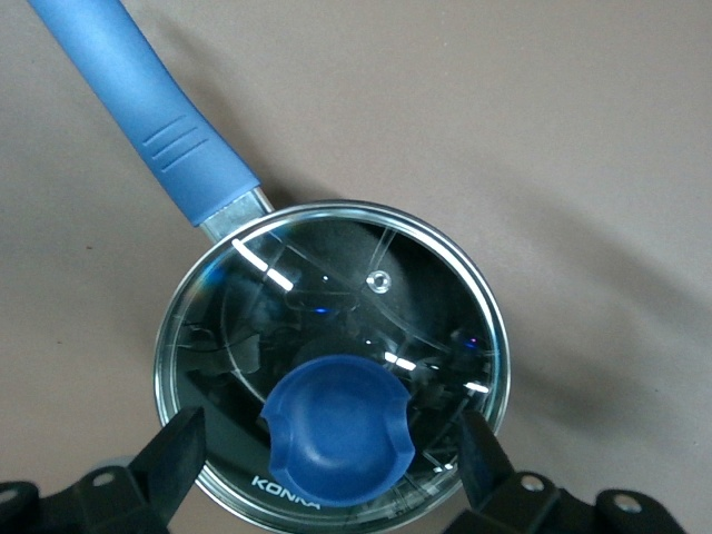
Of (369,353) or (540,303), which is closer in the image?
(369,353)

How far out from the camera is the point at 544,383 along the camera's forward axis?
309mm

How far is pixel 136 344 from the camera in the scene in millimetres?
284

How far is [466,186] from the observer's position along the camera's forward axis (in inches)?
11.06

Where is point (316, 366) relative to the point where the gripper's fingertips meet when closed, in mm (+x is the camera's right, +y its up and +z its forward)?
(-7, 25, 5)

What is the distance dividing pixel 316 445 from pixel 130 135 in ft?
0.479

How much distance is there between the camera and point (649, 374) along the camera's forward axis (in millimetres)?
314

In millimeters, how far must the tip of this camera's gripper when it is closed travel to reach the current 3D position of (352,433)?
8

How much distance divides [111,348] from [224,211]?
0.153 m

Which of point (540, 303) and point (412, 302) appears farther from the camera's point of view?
point (540, 303)

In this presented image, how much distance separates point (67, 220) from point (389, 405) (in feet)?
0.773

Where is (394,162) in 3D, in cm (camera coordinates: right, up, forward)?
(2.2, 6.9, 27.5)

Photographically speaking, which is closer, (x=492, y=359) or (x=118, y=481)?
(x=118, y=481)

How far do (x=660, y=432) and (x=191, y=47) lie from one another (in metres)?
0.421

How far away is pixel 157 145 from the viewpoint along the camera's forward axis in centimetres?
17.8

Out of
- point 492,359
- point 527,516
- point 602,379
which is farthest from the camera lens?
point 602,379

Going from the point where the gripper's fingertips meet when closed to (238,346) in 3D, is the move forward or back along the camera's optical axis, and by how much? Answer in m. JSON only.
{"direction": "forward", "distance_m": 0.058}

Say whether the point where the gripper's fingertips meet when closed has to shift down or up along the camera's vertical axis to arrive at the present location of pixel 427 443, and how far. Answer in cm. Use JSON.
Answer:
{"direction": "down", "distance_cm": 2.8}

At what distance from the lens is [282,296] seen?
0.218 meters

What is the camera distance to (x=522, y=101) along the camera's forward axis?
0.274m

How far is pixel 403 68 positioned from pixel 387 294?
145mm

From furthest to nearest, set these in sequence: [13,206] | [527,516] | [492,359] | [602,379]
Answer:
[602,379] > [13,206] > [492,359] > [527,516]

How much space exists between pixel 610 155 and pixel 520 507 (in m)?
0.264

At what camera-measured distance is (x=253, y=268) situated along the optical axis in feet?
0.680

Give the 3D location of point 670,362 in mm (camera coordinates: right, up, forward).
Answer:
(228, -66, 314)

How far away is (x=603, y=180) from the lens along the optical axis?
28.7 cm

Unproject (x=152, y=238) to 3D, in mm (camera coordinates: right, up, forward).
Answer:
(-132, 21, 273)
